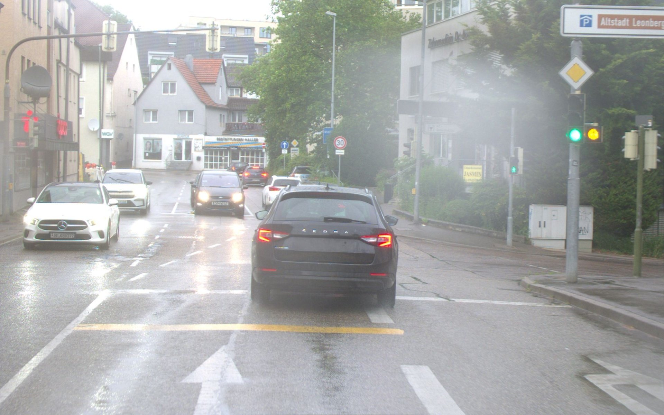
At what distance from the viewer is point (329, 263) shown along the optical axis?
43.3ft

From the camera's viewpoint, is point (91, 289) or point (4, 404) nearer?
point (4, 404)

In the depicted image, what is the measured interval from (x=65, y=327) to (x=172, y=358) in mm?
2458

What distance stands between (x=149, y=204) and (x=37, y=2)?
862 centimetres

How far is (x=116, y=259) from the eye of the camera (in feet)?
72.6

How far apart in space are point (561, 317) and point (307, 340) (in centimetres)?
449

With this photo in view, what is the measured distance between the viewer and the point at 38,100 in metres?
44.4

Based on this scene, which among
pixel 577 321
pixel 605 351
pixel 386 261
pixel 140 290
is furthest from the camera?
pixel 140 290

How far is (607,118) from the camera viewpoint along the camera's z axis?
124ft

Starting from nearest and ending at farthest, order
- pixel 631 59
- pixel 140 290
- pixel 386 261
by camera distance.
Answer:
pixel 386 261, pixel 140 290, pixel 631 59

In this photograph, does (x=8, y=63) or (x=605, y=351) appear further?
(x=8, y=63)

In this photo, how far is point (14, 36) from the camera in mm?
41037

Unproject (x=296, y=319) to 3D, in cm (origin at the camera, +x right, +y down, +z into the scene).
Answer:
(-36, 127, 1303)

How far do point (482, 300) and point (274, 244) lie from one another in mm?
4253

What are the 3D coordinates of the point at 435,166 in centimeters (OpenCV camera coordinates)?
(413, -143, 4642)

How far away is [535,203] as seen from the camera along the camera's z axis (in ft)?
132

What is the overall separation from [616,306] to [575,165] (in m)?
23.7

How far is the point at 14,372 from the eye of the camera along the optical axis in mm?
9361

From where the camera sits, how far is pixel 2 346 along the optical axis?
1075 cm

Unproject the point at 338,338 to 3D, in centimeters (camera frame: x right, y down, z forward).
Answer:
(9, 147, 1301)

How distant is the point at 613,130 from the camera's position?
37.6 metres

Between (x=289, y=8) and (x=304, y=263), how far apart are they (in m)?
60.0

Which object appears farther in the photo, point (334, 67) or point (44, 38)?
point (334, 67)
